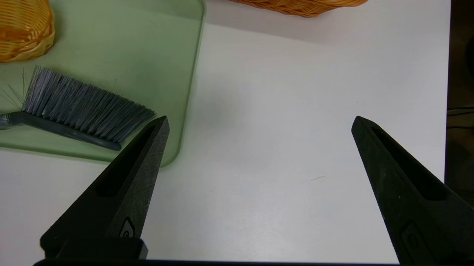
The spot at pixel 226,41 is 0.0 inches above the table.
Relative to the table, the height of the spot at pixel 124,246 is 11.0 inches.
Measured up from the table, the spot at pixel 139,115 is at 1.7 inches.
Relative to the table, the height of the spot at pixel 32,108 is 1.4 inches.
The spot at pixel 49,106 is 1.7 inches above the table.
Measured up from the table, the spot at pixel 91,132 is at 1.7 inches.
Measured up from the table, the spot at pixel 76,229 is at 10.8 inches.
